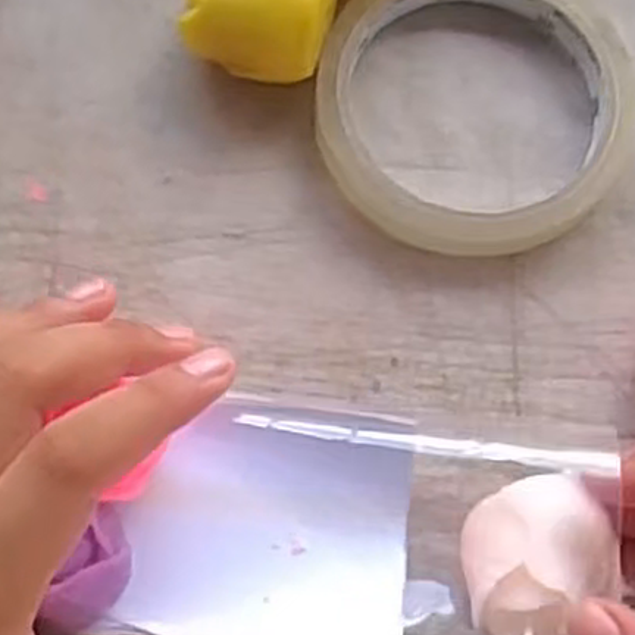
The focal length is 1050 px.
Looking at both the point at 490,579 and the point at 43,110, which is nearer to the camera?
the point at 490,579

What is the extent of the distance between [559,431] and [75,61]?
17.9 cm

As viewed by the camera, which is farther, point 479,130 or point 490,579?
point 479,130

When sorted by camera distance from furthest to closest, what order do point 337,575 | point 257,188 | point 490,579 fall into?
point 257,188 → point 337,575 → point 490,579

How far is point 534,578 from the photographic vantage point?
0.802 ft

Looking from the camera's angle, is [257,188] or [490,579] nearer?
[490,579]

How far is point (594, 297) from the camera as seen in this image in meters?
0.308

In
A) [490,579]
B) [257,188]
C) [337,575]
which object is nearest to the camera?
[490,579]

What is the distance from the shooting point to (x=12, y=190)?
1.001ft

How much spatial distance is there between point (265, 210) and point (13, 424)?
0.111 m

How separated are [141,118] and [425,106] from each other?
86 mm

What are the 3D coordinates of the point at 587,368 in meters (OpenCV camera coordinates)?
(0.075, 0.014, 0.302)

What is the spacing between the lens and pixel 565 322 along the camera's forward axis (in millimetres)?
306

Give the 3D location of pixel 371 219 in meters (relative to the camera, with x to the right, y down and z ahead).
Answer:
(0.015, -0.028, 0.308)

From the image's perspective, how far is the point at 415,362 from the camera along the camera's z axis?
299 millimetres

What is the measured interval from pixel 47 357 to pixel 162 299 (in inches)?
2.75

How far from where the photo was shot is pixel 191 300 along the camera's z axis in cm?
29.9

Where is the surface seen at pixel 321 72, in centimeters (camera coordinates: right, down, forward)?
(0.1, -7.1, 30.8)

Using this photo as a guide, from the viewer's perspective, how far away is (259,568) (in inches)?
11.08

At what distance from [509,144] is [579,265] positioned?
42 millimetres

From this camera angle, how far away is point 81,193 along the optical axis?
1.002ft

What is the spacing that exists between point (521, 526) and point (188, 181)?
13.6 centimetres

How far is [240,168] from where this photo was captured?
1.022ft
